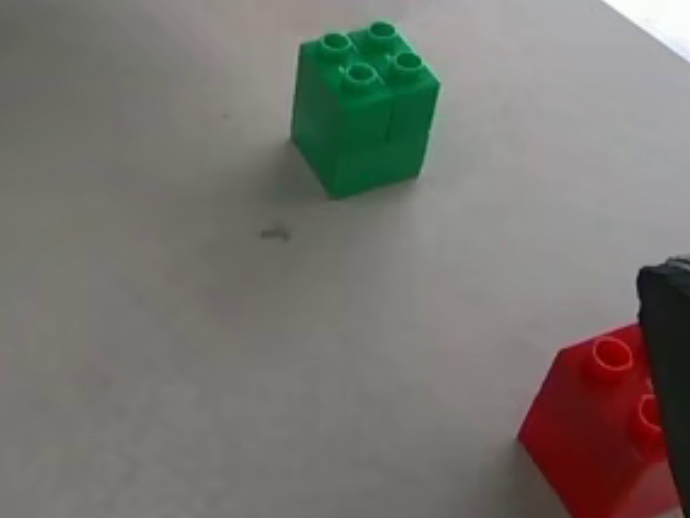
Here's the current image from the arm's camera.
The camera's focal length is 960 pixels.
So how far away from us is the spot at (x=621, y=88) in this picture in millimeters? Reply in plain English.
Roughly 330 mm from the viewpoint.
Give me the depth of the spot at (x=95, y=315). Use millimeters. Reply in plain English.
It's 245 mm away.
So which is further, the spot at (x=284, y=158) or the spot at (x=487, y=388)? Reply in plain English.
Farther: the spot at (x=284, y=158)
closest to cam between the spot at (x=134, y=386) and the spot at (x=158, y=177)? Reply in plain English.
The spot at (x=134, y=386) is in front.
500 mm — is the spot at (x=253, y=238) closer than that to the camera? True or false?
True.
